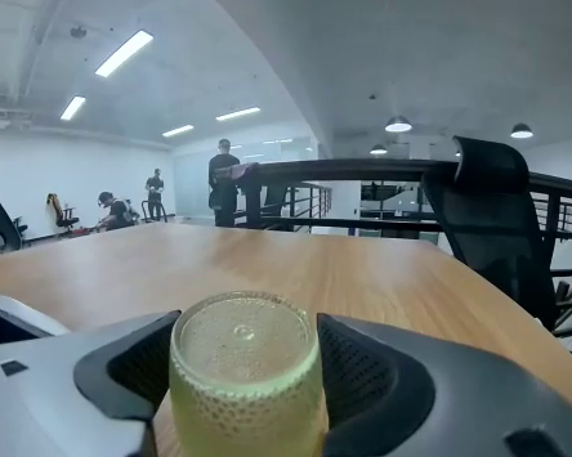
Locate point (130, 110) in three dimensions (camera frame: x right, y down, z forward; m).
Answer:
(-3.768, -3.017, 3.418)

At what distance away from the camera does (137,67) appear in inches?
90.15

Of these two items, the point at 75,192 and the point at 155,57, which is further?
the point at 75,192

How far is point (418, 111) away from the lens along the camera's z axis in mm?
3925

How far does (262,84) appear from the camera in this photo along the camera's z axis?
3655 millimetres

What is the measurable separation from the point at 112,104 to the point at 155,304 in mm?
5657

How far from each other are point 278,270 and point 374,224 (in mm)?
553

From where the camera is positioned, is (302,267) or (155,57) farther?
(155,57)

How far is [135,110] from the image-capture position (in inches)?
137.73

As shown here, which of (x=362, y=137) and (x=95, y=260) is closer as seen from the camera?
(x=95, y=260)

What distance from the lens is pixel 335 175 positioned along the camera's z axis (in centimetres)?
74.8

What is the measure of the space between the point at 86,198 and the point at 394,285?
6.394m

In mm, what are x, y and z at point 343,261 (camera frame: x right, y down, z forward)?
(126, 73, 426)

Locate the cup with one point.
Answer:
(246, 413)

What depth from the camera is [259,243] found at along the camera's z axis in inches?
22.29

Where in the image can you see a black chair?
[495, 205]

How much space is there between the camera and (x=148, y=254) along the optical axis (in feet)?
1.383

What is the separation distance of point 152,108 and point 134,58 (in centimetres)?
175.5

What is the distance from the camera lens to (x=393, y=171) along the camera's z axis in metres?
0.671
